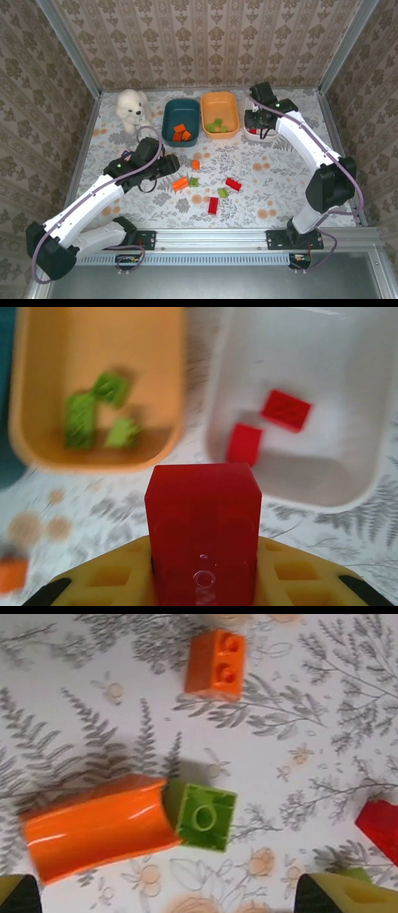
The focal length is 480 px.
Estimate the distance between the camera and the green brick seen at (204, 815). Report lengths in cm. Reply in plain English.
I'd say 25.4 cm.
Is the distance from the camera to point (269, 864) greater than the distance to the small orange brick seen at (215, 662)? Answer yes or no.
Yes.
What depth would a depth sensor at the camera report for point (155, 735) (cm)? Reply in plain English.
I'd say 25.9 cm.
Going by depth from the camera, is point (280, 860) the nearer one relative to point (40, 725)? Answer yes or no.
No.
Is it the case that point (352, 841) lies farther from the camera than point (208, 801)? Answer yes or no.
Yes.
Point (227, 892) — depth (cm)? Reply in plain English.
28.7 cm, roughly.
How far is the small orange brick seen at (215, 662) located from the green brick seen at (204, 815) (cm)? Reply in plain English.
It's about 7.9 cm.
